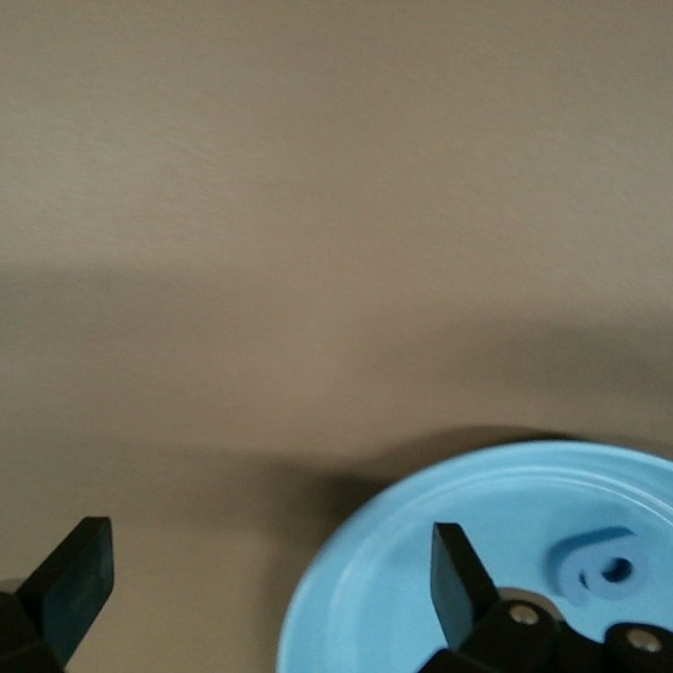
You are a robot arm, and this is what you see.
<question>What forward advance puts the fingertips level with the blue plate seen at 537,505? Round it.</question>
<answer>4 cm.</answer>
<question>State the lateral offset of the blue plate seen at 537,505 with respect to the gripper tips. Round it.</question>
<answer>Right: 10 cm.</answer>
